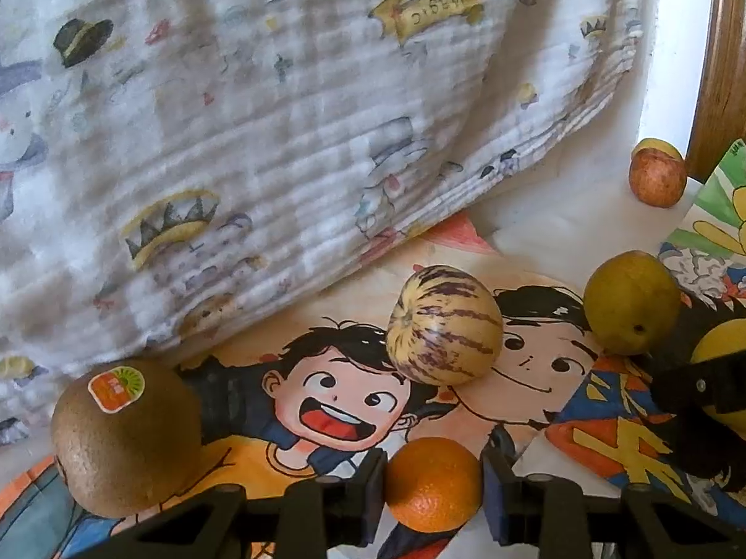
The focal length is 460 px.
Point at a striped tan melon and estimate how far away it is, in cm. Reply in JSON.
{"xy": [444, 328], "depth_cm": 18.6}
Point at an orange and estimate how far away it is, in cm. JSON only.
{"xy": [434, 487], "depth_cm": 13.2}
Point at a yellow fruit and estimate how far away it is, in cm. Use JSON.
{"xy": [633, 302], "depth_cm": 20.8}
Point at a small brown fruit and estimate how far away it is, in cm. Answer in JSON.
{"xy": [125, 425], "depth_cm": 12.8}
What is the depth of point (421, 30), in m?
0.164
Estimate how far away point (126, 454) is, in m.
0.128
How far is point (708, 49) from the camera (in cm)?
37.7
